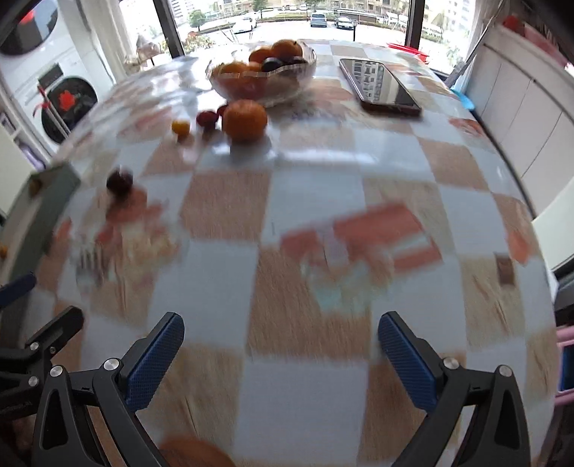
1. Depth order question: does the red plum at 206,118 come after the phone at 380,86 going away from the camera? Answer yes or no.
No
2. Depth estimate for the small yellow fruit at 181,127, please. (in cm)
19.9 cm
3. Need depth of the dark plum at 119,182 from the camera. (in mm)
164 mm
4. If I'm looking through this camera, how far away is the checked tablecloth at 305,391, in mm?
97 mm
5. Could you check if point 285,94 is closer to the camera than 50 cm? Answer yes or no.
Yes
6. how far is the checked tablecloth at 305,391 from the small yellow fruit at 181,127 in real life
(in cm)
24.3 cm
